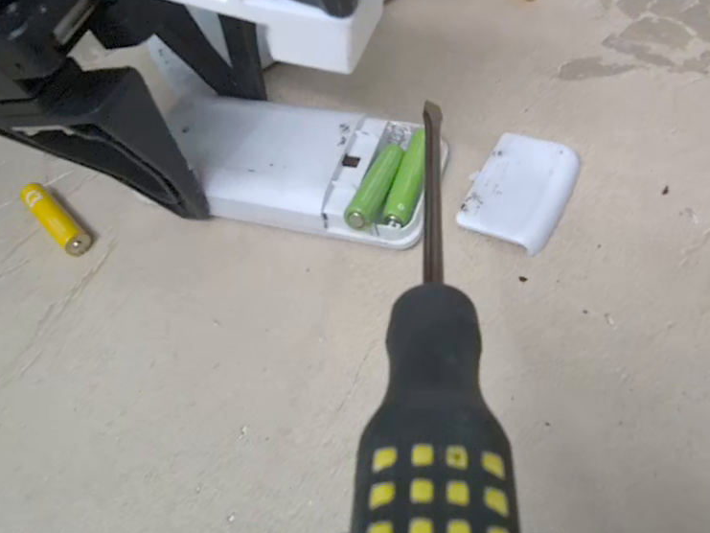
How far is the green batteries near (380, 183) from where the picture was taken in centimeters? The distance from the camera to the green batteries near (380, 183) is 24.6 cm.
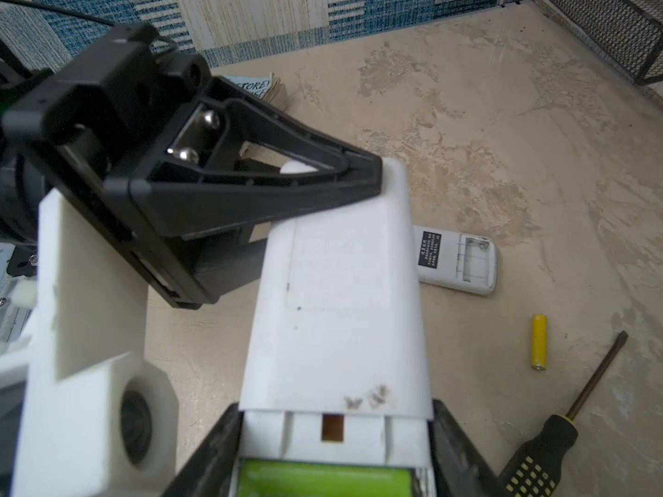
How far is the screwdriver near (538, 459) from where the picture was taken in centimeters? The distance from the camera to the screwdriver near (538, 459) is 20.7 cm.
